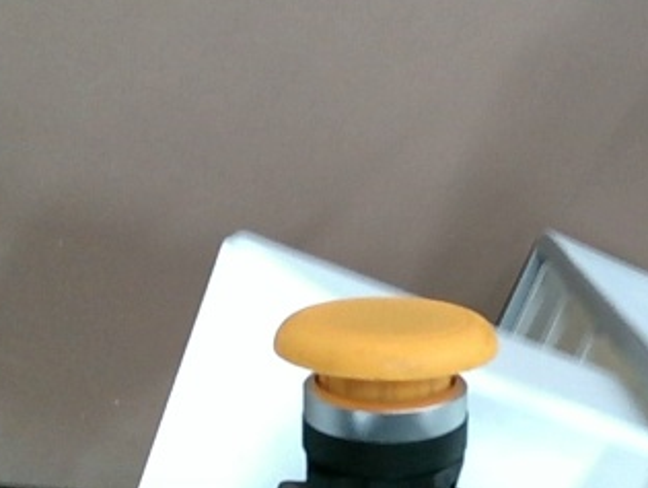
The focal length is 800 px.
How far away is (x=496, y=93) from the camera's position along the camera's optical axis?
0.466 metres

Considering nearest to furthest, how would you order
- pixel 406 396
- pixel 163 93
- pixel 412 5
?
pixel 406 396 → pixel 412 5 → pixel 163 93

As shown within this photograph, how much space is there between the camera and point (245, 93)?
48.6 cm

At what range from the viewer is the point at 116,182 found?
1.672ft

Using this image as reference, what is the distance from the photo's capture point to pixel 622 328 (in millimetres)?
286

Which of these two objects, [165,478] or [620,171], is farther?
[620,171]

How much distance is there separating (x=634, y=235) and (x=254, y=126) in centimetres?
24.2

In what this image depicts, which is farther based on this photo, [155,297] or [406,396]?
[155,297]

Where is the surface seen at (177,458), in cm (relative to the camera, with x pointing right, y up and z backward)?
(-5.1, -7.7, -29.2)

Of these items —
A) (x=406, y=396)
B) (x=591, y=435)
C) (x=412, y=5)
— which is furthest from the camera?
(x=412, y=5)

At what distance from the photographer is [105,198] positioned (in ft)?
1.683

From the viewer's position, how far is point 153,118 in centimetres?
49.8

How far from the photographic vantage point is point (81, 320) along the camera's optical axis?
535 mm

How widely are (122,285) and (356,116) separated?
18.4 centimetres

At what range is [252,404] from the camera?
284 millimetres

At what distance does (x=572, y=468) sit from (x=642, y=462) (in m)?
0.020

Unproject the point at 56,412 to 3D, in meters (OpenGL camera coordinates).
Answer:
(-0.176, -0.113, -0.553)

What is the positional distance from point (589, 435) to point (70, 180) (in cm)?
38.5

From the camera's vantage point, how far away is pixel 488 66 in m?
0.463

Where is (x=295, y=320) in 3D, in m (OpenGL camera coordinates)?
(-0.005, -0.014, -0.149)

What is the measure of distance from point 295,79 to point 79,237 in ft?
0.555

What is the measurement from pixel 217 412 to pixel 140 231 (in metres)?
0.250

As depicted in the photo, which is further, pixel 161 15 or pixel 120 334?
pixel 120 334
